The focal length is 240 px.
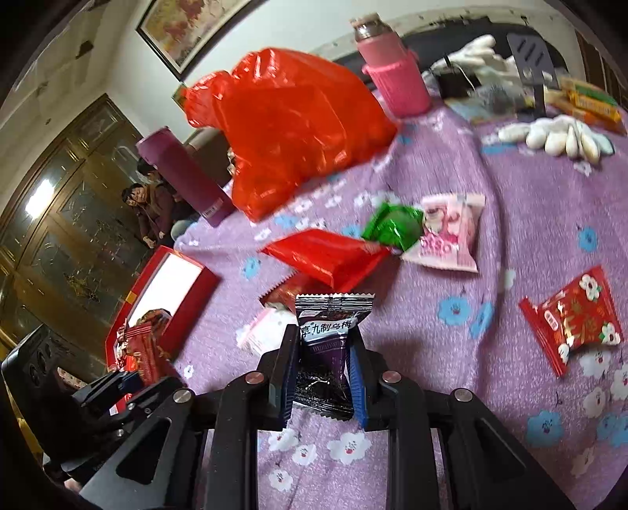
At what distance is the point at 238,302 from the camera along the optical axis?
248mm

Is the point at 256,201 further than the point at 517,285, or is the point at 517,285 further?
the point at 256,201

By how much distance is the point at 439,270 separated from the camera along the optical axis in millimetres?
155

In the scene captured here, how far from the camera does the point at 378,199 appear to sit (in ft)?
0.707

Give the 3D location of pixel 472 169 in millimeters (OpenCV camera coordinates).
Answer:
(134, -88, 168)

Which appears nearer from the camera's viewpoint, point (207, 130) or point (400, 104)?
point (400, 104)

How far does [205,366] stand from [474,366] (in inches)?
9.36

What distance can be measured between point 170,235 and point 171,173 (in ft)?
6.305

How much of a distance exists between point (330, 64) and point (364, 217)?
22.7 centimetres

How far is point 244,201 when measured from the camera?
12.46 inches

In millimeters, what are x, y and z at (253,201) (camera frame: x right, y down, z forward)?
(-91, -93, 313)

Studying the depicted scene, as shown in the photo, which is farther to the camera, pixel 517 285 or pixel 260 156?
pixel 260 156

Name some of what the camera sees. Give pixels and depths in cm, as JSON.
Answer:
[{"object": "flat shiny red pouch", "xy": [330, 255], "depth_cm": 17.0}, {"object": "green foil wrapper", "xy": [393, 228], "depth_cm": 17.4}, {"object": "pale pink packet", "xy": [451, 235], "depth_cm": 13.9}]

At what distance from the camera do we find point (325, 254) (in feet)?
0.573

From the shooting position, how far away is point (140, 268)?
8.197ft

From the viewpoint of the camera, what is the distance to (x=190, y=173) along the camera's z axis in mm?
342

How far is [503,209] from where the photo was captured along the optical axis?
5.79 inches

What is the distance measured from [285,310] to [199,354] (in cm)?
13.3
